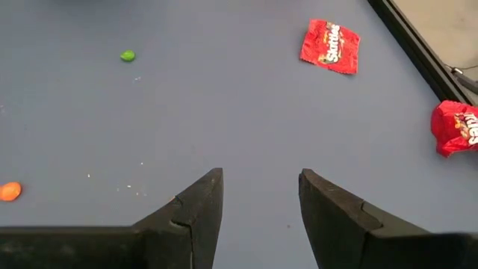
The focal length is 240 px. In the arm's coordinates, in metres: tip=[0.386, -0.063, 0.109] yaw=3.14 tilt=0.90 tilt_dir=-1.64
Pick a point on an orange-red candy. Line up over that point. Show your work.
Orange-red candy: pixel (10, 190)
Where the gripper would land: (241, 225)
Error right in the image ≈ -0.186 m
Error up in the image ≈ 0.021 m
Image right, in the arm's axes = (cos(yaw), sin(yaw)) = (cos(3.14), sin(3.14)) = (-1.000, 0.002)
Image up, in the arm's axes = (-sin(yaw), cos(yaw)) = (-0.002, -1.000)
Move = error right × image right + error up × image up = -0.186 × (-1.000, 0.002) + 0.021 × (-0.002, -1.000) = (0.186, -0.021) m
Target = tip + move = (0.386, -0.063) + (0.186, -0.021) = (0.572, -0.084) m
Distance to move = √(0.186² + (-0.021)²) = 0.187 m
Lined up already (within 0.02 m)? 0.187 ≥ 0.02, so no
